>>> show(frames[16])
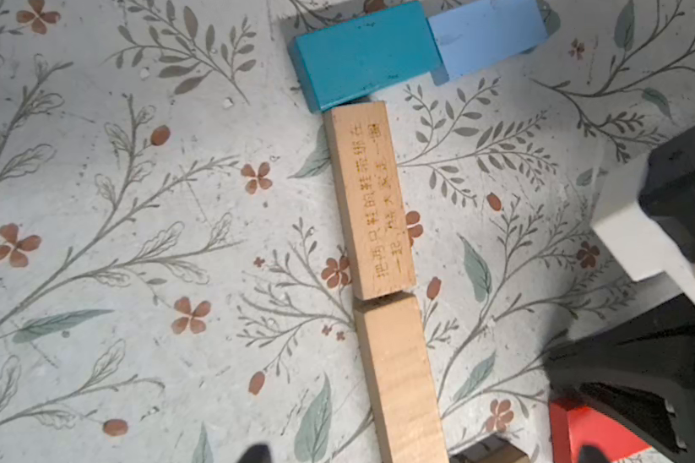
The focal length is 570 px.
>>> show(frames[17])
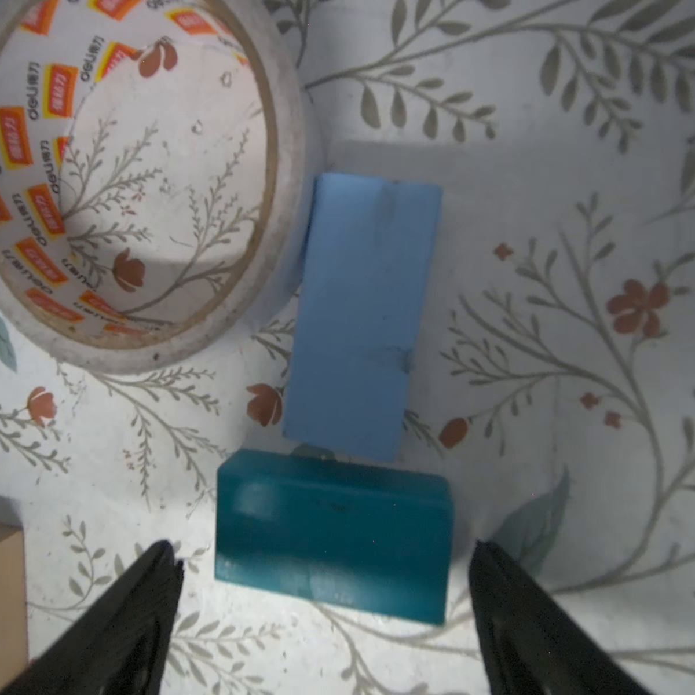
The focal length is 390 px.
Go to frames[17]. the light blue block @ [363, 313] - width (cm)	2.8
